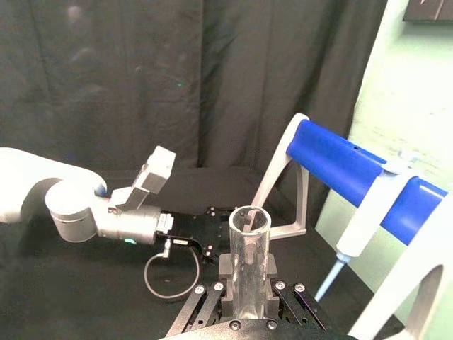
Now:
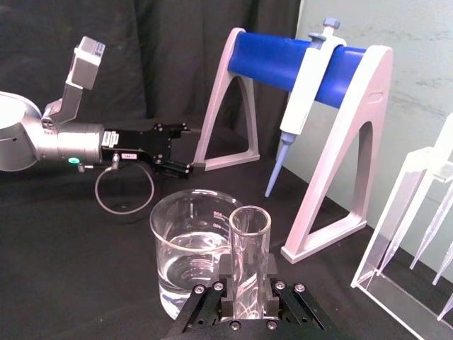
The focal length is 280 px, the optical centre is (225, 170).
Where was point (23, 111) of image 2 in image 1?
[94, 190]
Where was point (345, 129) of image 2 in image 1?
[412, 276]
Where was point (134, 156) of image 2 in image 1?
[185, 243]
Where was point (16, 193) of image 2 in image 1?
[73, 248]
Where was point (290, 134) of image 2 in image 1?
[347, 255]
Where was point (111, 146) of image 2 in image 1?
[165, 232]
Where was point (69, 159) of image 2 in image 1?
[125, 239]
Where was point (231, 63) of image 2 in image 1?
[290, 148]
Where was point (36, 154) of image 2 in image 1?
[97, 230]
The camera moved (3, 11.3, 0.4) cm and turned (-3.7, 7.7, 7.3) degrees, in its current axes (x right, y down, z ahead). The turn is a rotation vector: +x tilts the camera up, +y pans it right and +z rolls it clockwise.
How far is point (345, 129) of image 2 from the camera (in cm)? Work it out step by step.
In image 1: (412, 276)
Lens distortion: small
With the camera's turn undone = (412, 276) rotated by (3.7, -7.7, -7.3) degrees = (368, 229)
Disparity in y = 229 − 129 = 100 px
Pixels from centre = 229 − 170 = 59 px
Depth = (focal length × move down − pixels from centre × move ahead) / disparity = (280 × 11.3 − 59 × 0.4) / 100 = (3164 − 23.6) / 100 = 3140.4 / 100 = 31.4 cm
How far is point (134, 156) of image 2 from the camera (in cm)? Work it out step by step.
In image 1: (185, 243)
Lens distortion: small
With the camera's turn undone = (185, 243) rotated by (3.7, -7.7, -7.3) degrees = (155, 233)
Disparity in y = 233 − 156 = 77 px
Pixels from centre = 233 − 170 = 63 px
Depth = (focal length × move down − pixels from centre × move ahead) / disparity = (280 × 11.3 − 63 × 0.4) / 77 = (3164 − 25.2) / 77 = 3138.8 / 77 = 40.8 cm
